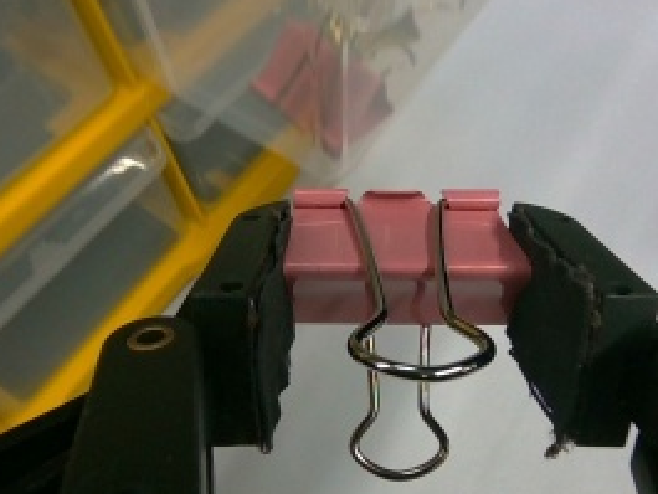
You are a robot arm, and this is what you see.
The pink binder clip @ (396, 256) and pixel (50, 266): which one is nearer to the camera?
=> pink binder clip @ (396, 256)
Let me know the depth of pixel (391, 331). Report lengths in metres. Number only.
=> 0.271
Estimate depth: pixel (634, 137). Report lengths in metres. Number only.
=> 0.320
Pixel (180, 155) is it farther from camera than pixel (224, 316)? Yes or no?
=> Yes.
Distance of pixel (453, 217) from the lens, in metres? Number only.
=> 0.094
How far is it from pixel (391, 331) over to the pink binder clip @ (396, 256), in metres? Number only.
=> 0.188
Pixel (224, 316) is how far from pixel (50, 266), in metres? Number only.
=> 0.142
